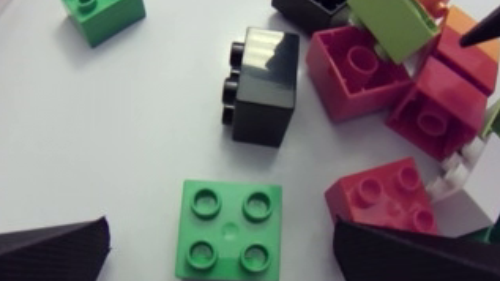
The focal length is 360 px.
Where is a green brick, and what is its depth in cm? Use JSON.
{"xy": [229, 217], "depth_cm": 10.8}
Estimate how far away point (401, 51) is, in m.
0.117
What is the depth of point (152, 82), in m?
0.150
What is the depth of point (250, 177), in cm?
13.3
